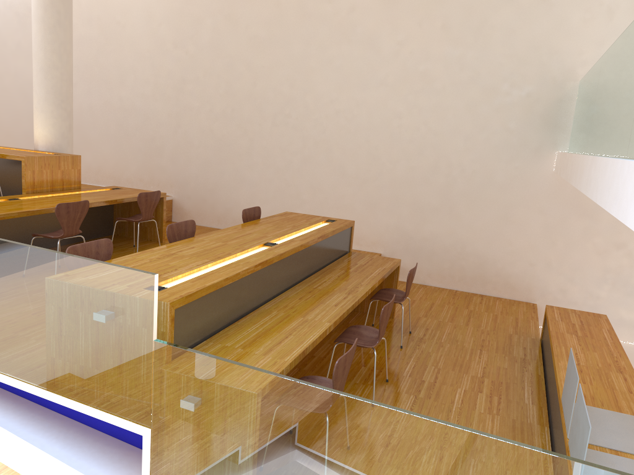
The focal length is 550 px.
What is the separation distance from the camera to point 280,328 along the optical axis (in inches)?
130

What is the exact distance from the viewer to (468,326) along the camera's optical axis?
5.44 metres

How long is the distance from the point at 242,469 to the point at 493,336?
3.44 metres

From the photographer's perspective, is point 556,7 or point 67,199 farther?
point 556,7

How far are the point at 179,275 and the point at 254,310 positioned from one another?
0.64 m

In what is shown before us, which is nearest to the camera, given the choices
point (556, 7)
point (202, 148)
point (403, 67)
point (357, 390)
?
point (357, 390)

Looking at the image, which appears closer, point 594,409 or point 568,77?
point 594,409

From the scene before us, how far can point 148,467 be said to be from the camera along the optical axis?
2.69 metres

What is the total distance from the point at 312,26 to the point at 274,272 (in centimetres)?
420

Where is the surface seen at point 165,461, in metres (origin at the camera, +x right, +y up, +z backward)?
(-0.73, -1.08, -2.64)

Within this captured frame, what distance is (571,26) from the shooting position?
19.4 ft

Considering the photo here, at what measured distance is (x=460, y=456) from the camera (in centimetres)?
201

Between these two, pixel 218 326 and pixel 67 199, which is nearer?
pixel 218 326

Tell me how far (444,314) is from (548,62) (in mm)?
2998

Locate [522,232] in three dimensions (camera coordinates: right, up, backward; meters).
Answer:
(2.39, 0.06, -6.39)

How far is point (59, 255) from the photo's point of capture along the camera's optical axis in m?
2.75

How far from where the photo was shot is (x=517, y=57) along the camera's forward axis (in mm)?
6123

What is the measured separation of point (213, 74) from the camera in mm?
7445

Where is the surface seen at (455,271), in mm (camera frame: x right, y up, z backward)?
(1701, -413, -6721)

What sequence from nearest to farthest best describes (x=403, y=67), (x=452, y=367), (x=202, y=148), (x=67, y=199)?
(x=452, y=367) < (x=67, y=199) < (x=403, y=67) < (x=202, y=148)

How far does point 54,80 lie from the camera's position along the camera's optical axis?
20.7 ft

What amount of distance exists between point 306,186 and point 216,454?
5.02 m

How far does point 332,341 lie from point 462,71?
358 cm
